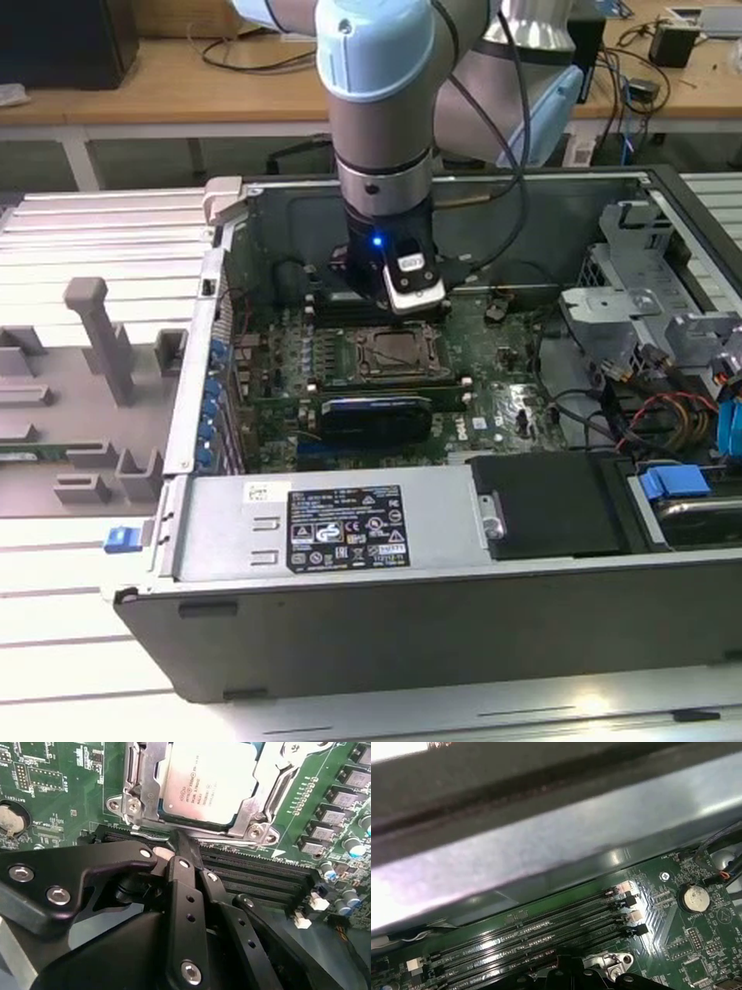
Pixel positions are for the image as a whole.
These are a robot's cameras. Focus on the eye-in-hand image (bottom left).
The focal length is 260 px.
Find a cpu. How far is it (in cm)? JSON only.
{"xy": [210, 776], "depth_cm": 12.7}
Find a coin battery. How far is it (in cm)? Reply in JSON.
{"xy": [9, 817], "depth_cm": 16.1}
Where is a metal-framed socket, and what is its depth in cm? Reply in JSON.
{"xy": [135, 776], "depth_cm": 13.5}
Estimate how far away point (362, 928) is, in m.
0.195
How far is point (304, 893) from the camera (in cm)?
16.5
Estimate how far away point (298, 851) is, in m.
0.158
